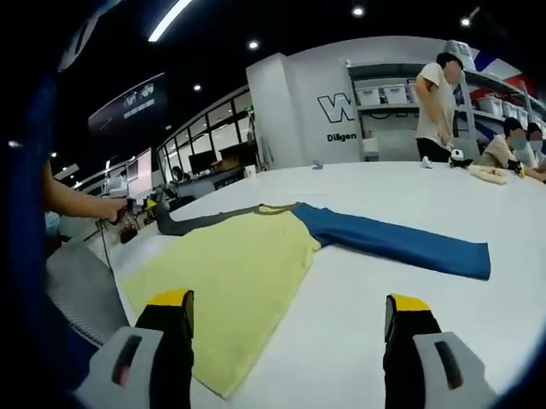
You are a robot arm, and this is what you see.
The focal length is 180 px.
Measured from the camera, point x=436, y=237 is 0.22 metres away.
Relative to the camera, point x=359, y=192 sits at a depth of 0.51 metres.
As for point x=304, y=119 and point x=325, y=171, the farther away is point x=304, y=119.
The scene depth at point x=173, y=149 is 5.30 metres.
In this image, the depth of point x=182, y=148 is roughly 5.10 metres.
From the lens, point x=277, y=96 is about 2.42 metres away.
